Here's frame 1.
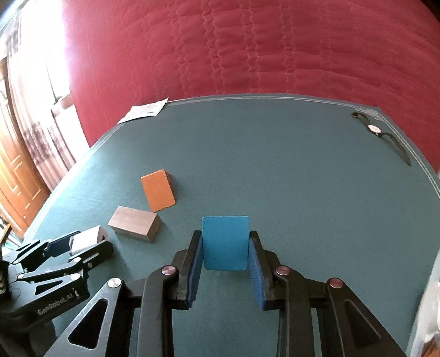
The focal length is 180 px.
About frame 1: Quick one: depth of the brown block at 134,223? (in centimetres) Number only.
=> 16.4
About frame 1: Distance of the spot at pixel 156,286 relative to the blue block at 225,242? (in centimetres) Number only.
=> 5.4
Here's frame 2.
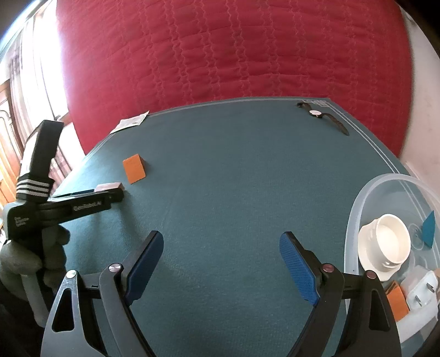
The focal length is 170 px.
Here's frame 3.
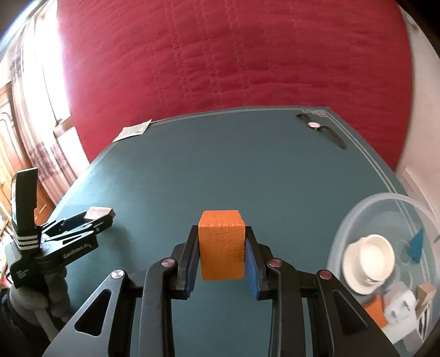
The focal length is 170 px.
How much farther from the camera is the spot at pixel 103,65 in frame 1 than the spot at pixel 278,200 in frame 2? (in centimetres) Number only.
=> 29.5
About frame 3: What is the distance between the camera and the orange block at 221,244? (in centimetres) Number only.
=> 10.0
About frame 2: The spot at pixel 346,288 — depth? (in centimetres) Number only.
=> 5.3
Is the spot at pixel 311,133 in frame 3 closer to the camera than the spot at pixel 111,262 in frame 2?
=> no
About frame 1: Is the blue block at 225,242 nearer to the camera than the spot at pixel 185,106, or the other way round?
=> blue block at 225,242
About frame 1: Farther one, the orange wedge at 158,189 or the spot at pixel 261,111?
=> spot at pixel 261,111
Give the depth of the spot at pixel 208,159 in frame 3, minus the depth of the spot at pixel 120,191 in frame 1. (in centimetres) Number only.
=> 7.8
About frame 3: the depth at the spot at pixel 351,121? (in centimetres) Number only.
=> 45.0
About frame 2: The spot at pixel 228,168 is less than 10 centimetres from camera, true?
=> no
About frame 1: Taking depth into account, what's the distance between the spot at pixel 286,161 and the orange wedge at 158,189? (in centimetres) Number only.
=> 15.9
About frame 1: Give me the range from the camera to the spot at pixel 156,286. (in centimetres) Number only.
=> 6.1
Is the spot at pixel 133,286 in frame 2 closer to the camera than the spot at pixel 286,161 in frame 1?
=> yes
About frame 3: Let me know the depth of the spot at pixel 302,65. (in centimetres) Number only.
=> 38.2
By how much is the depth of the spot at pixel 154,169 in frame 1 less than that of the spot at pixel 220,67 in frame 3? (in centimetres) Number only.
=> 19.1
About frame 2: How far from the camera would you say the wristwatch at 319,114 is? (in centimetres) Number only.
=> 31.1
